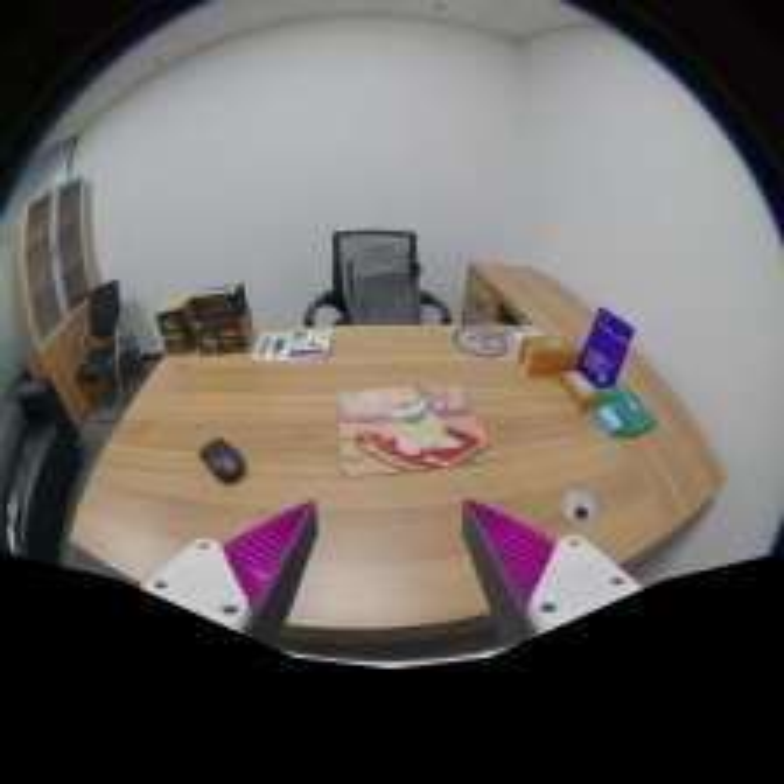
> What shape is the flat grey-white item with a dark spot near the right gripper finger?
Roughly round
> If you measured the printed mat @ [411, 432] with a tape, what would you get along its longest side (centimeters)?
26.6 centimeters
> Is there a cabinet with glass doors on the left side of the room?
Yes, a tall cabinet with glass doors stands on the left.
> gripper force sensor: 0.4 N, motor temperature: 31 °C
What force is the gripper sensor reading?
The gripper force sensor reads 0.4 N.
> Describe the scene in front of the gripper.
The view shows an office with plain white walls and a large wooden desk. Small packages, boxes and flat printed items are spread over the desk, and chairs and cabinets stand around it.
